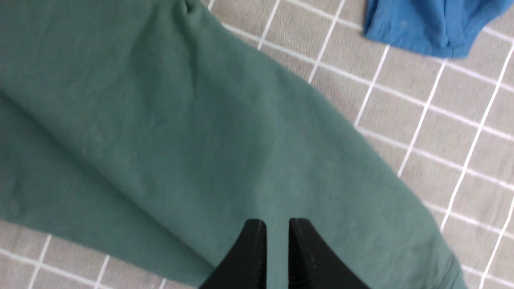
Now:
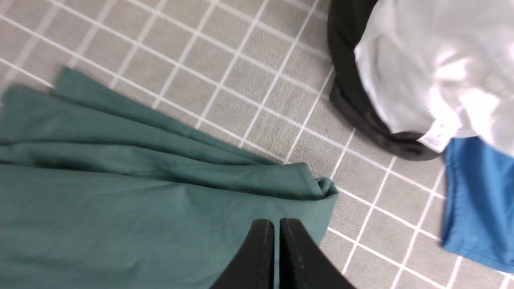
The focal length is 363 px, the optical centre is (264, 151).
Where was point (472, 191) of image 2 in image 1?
out of view
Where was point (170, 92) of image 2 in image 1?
out of view
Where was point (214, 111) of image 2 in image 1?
out of view
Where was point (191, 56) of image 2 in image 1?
out of view
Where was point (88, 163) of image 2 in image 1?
out of view
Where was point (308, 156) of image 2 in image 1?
out of view
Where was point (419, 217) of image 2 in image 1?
[338, 3]
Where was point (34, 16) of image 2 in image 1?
out of view
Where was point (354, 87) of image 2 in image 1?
out of view
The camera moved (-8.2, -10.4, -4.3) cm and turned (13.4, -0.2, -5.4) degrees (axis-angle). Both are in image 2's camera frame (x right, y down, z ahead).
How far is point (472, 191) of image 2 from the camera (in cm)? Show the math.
In image 1: out of view, so can't triangulate
Depth ≈ 34.9 cm
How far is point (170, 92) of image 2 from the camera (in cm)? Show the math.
In image 1: out of view, so can't triangulate
Depth ≈ 36.2 cm
